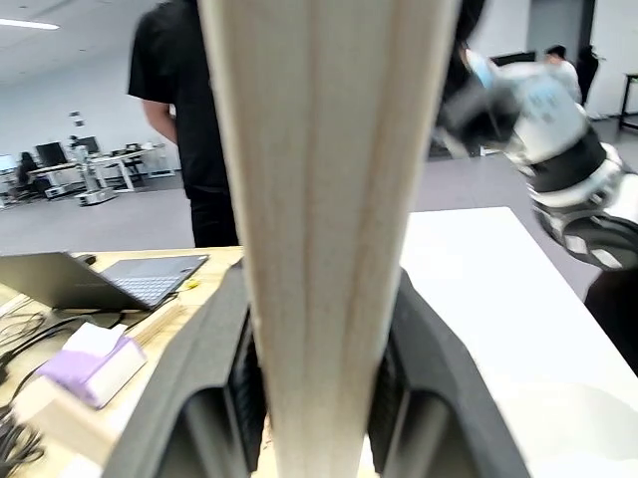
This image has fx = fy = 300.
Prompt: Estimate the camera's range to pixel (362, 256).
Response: 0.050 m.

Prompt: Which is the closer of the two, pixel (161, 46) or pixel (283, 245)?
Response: Pixel (283, 245).

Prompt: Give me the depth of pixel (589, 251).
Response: 0.348 m.

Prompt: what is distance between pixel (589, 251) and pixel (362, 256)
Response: 0.428 m.

